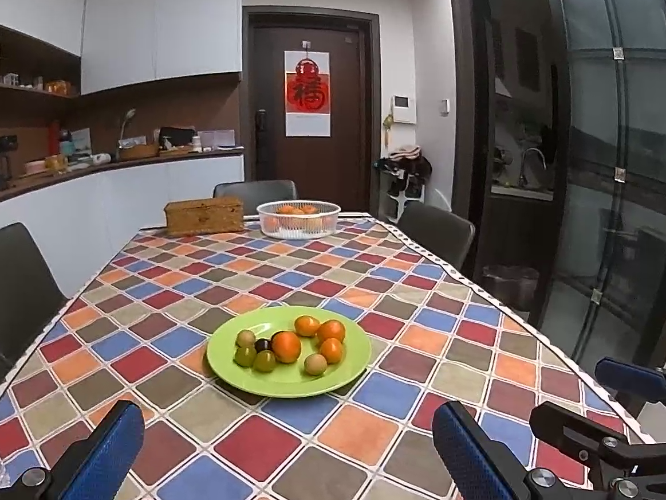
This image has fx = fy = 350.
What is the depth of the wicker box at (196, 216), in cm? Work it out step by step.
True span ~ 24.5 cm
Edge pixels: (166, 219), (242, 213)
Span in the image = sqrt((242 - 166)**2 + (219 - 213)**2) = 76 px
Distance = focal length * true span / span in the image = 350 * 24.5 / 76 = 112.8 cm
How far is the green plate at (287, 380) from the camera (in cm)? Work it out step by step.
True span ~ 21.6 cm
Edge pixels: (207, 351), (370, 351)
Span in the image = 370 - 207 = 163 px
Distance = focal length * true span / span in the image = 350 * 21.6 / 163 = 46.4 cm
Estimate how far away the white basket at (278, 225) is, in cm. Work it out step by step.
True span ~ 23.1 cm
Edge pixels: (259, 219), (337, 219)
Span in the image = 337 - 259 = 78 px
Distance = focal length * true span / span in the image = 350 * 23.1 / 78 = 103.7 cm
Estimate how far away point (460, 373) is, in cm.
43.0
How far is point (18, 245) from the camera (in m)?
0.941
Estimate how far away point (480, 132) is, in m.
1.702
